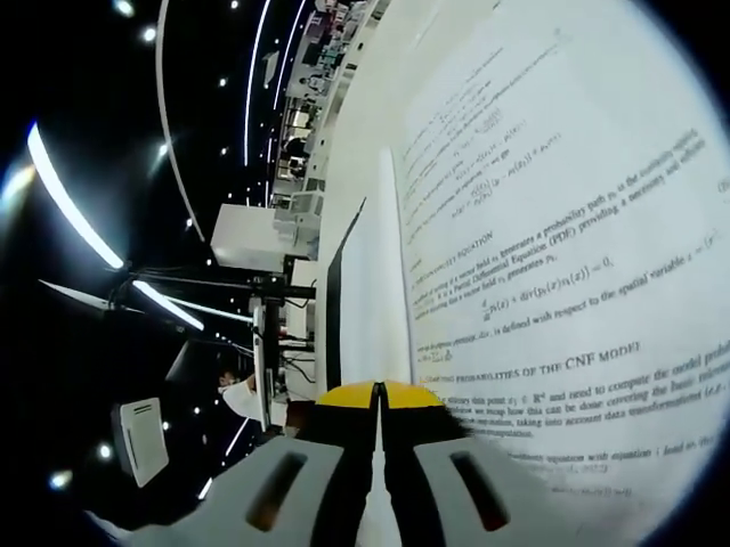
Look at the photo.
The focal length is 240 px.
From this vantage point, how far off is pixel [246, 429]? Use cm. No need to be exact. That's 435 cm.
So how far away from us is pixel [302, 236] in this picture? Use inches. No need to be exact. Its depth is about 155 in.
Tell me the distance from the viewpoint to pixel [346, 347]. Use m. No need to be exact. About 0.26 m.
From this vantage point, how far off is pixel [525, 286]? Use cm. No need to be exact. The depth is 6 cm.
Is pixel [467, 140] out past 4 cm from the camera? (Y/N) Y
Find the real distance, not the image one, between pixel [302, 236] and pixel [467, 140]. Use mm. Around 4099 mm, point to point.
